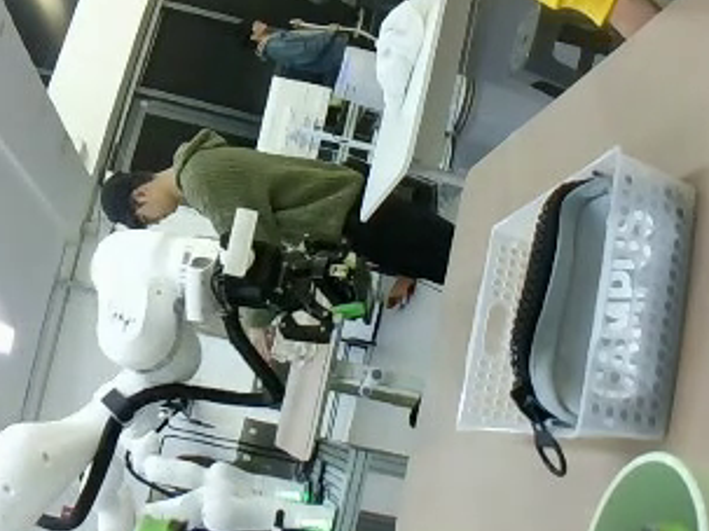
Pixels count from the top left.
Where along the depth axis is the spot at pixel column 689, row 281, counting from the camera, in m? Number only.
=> 0.59
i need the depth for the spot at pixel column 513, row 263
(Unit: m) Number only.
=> 0.84
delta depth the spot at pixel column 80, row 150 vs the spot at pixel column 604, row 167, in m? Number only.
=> 4.92
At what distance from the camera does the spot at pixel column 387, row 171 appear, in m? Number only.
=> 2.12
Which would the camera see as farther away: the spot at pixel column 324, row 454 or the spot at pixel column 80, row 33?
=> spot at pixel column 80, row 33
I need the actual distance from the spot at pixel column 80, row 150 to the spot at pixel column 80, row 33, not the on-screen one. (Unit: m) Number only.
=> 0.89
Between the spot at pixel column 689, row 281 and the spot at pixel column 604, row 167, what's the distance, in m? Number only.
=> 0.11
